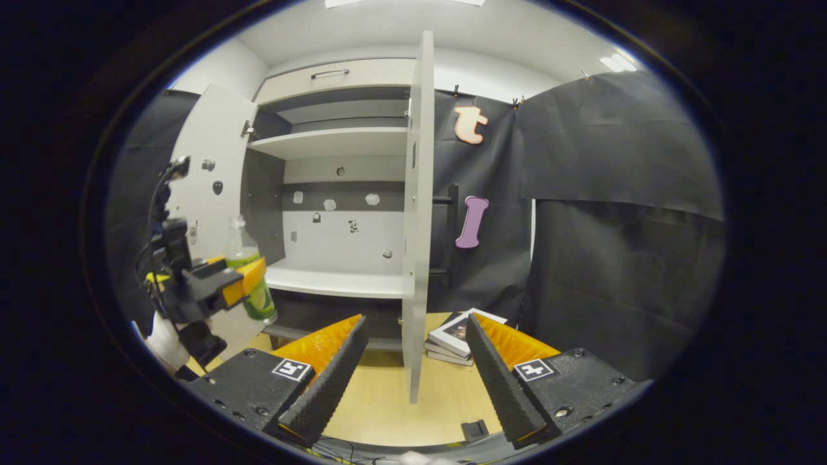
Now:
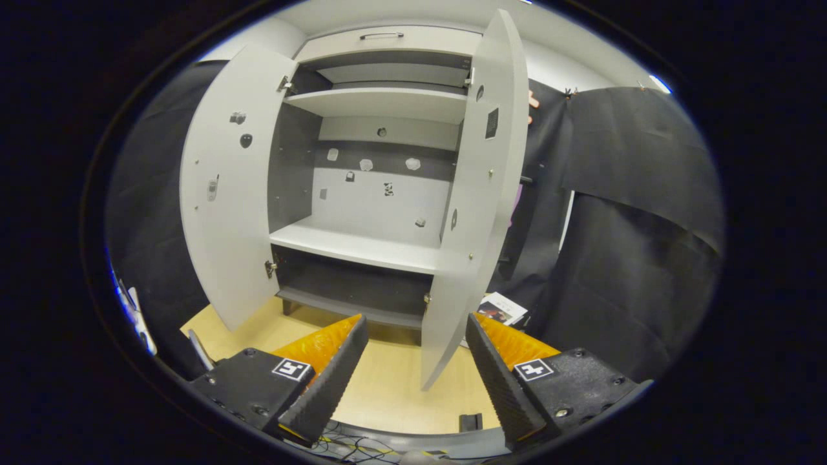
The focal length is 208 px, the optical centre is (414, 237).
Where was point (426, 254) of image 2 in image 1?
[394, 281]
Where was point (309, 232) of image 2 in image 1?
[285, 273]
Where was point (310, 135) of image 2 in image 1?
[275, 180]
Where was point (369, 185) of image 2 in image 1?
[334, 224]
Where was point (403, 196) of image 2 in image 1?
[367, 231]
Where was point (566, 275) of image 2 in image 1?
[542, 280]
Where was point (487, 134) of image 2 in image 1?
[416, 167]
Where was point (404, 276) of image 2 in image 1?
[378, 305]
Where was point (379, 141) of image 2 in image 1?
[339, 180]
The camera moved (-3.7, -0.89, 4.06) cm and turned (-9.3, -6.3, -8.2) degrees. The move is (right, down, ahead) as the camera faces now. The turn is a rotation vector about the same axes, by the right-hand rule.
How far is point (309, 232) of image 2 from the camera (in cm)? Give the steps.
Match in image 1: (285, 273)
Lens distortion: too large to triangulate
Estimated depth ≈ 59.0 cm
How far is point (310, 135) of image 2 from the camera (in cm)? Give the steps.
Match in image 1: (275, 180)
Lens distortion: too large to triangulate
Estimated depth ≈ 55.9 cm
